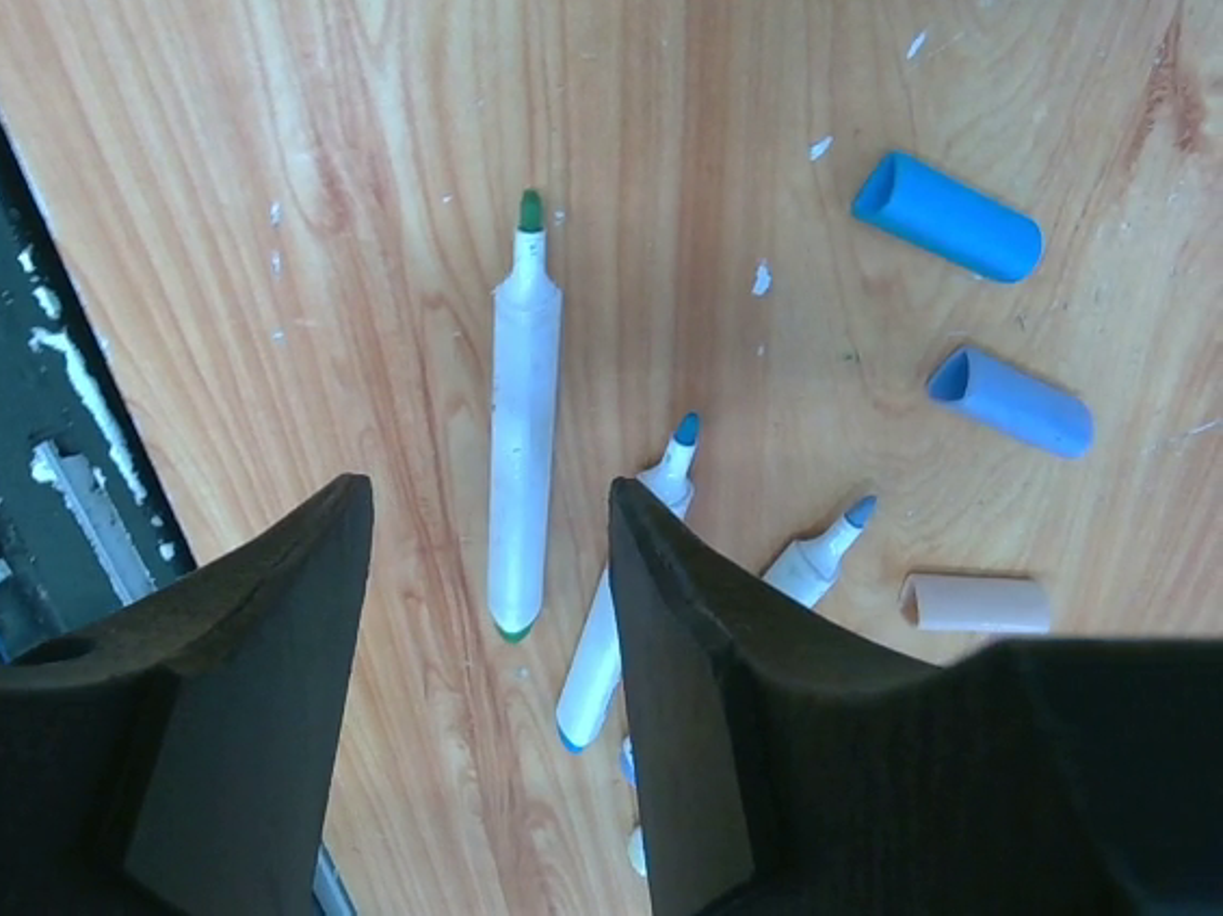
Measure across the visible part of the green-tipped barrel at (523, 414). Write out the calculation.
Physical span ≈ 1.3 cm
Endpoints: (492, 414), (555, 416)
Span in pixels = √((555 - 492)² + (416 - 414)²) = 63 px
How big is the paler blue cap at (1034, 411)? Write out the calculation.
Physical span ≈ 3.2 cm
Endpoints: (937, 366), (1092, 438)
Span in pixels = √((1092 - 937)² + (438 - 366)²) = 171 px
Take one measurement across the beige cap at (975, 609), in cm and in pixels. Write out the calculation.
Physical span ≈ 1.3 cm
Endpoints: (974, 632), (978, 574)
Span in pixels = √((978 - 974)² + (632 - 574)²) = 58 px
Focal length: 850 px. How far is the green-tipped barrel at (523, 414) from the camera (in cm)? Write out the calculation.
Distance from the camera = focal length · physical span / span in pixels = 850 · 1.3 / 63 = 17.5 cm
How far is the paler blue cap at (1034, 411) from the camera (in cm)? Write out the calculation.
Distance from the camera = focal length · physical span / span in pixels = 850 · 3.2 / 171 = 15.9 cm
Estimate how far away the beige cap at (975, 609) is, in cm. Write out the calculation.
Distance from the camera = focal length · physical span / span in pixels = 850 · 1.3 / 58 = 19.1 cm
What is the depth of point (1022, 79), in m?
0.137
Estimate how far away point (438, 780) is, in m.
0.260
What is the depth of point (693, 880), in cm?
7.9
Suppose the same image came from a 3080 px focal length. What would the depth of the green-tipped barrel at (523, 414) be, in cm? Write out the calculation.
Distance from the camera = focal length · physical span / span in pixels = 3080 · 1.3 / 63 = 63.6 cm
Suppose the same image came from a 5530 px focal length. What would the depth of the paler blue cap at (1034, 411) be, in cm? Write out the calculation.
Distance from the camera = focal length · physical span / span in pixels = 5530 · 3.2 / 171 = 103.5 cm
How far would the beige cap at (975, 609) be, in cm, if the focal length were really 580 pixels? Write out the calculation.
Distance from the camera = focal length · physical span / span in pixels = 580 · 1.3 / 58 = 13.0 cm
